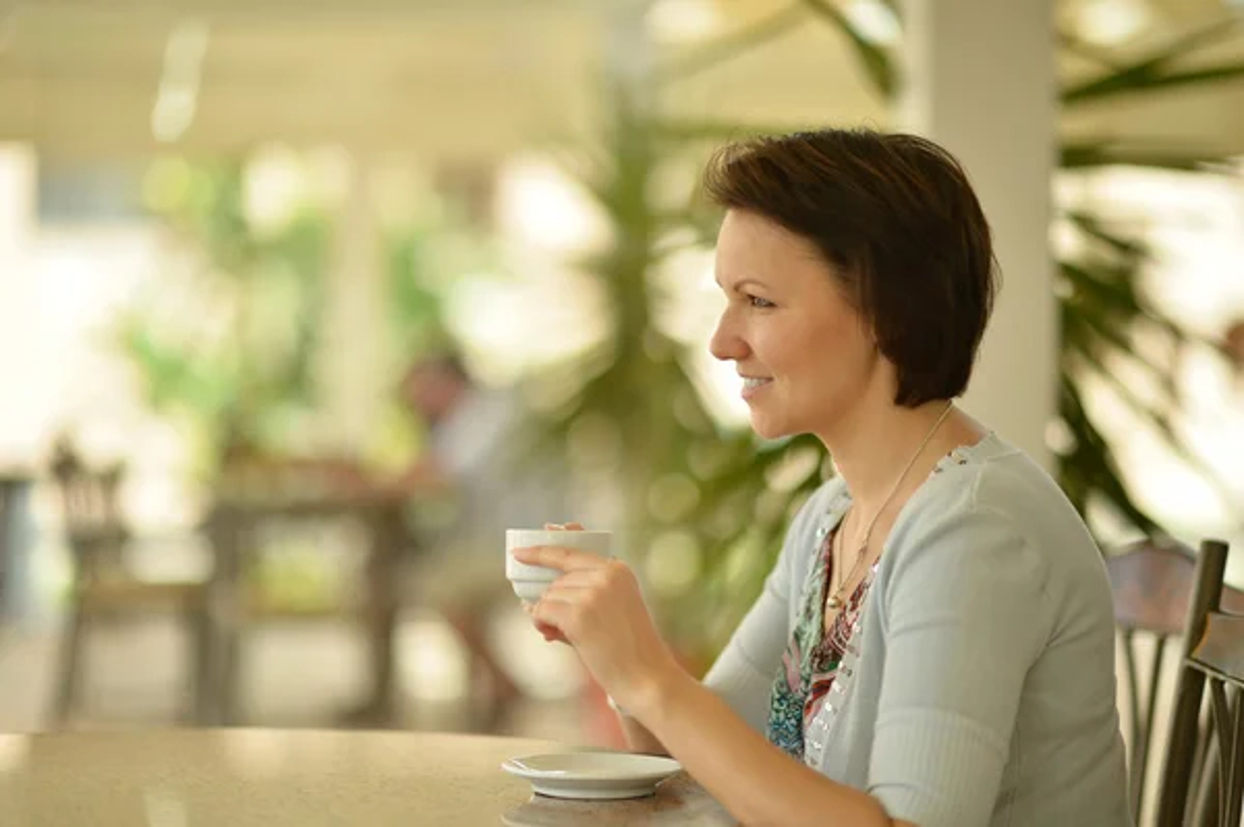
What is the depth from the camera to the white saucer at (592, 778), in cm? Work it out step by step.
Opposite edges: (502, 769), (681, 769)
Actual size parallel to the image plane ≈ 14.7 cm
Size in pixels = 681 - 502 = 179 px
Focal length ≈ 4050 px
Distance = focal length * actual size / size in pixels = 4050 * 14.7 / 179 = 332.6 cm
